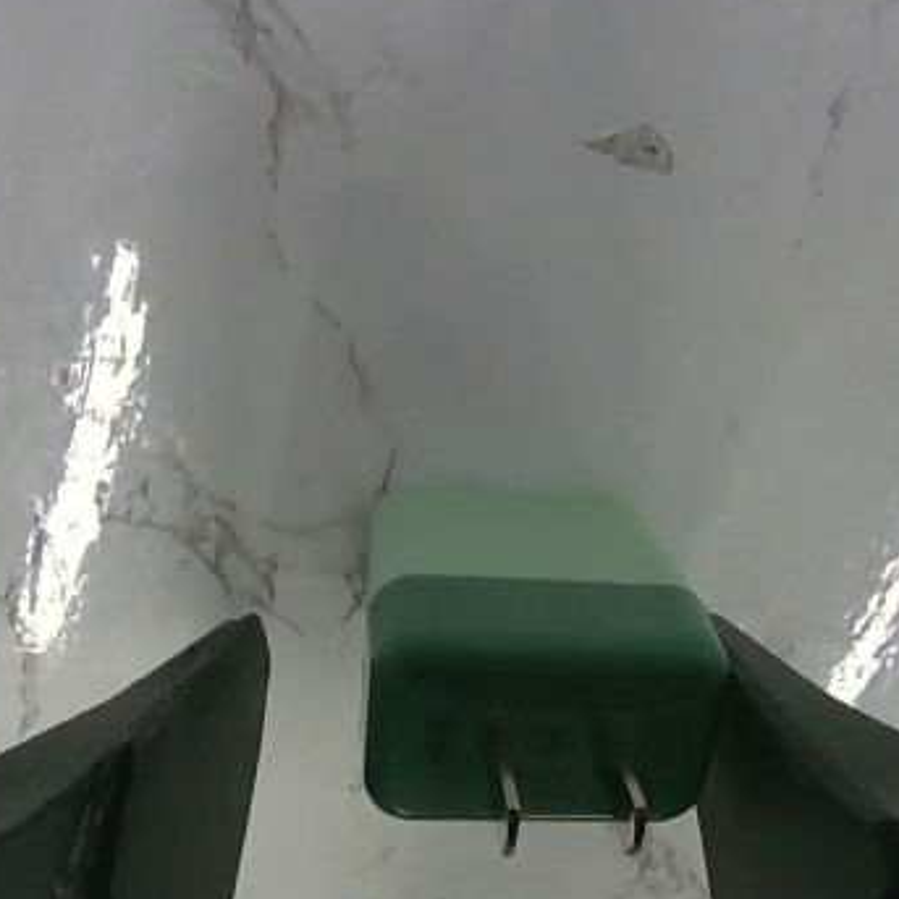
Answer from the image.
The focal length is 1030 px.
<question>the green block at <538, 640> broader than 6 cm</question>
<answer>No</answer>
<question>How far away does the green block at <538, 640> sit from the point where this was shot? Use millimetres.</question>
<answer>112</answer>
